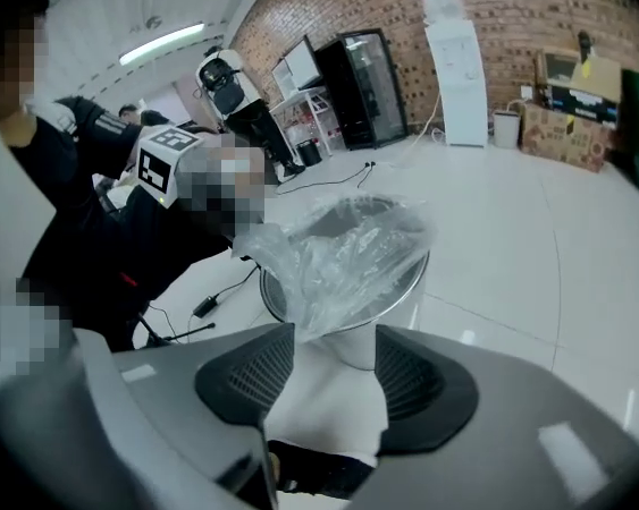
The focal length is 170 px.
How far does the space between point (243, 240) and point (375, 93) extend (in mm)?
1741

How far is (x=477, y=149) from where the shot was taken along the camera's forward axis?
2.519 ft

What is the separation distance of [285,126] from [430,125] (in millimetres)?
1854

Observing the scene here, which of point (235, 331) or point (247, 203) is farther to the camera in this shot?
point (235, 331)

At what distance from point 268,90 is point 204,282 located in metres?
3.00

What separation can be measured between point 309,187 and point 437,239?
1.05 m

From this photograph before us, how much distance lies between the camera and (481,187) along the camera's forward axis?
1.812ft

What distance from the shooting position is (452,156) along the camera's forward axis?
0.81 m

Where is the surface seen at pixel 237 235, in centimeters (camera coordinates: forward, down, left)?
(24.1, -2.8, 12.1)

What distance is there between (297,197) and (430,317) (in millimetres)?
1152

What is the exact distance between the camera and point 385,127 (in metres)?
1.29

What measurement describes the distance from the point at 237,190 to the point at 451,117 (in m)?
1.44

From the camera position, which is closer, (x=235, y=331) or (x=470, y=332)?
(x=470, y=332)

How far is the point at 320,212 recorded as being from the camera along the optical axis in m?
0.33

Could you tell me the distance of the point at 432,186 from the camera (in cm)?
69.7

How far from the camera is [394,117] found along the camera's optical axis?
1233 millimetres

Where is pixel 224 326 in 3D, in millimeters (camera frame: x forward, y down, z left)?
(644, 299, 393)

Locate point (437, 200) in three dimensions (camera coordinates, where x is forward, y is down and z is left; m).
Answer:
(0.626, -0.237, -0.516)

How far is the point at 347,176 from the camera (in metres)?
1.16

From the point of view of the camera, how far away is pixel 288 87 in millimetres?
1442

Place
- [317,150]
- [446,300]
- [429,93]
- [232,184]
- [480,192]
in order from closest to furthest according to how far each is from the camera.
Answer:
[232,184] → [446,300] → [480,192] → [429,93] → [317,150]

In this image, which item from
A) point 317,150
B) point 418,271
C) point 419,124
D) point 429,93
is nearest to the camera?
point 418,271

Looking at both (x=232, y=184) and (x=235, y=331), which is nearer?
(x=232, y=184)
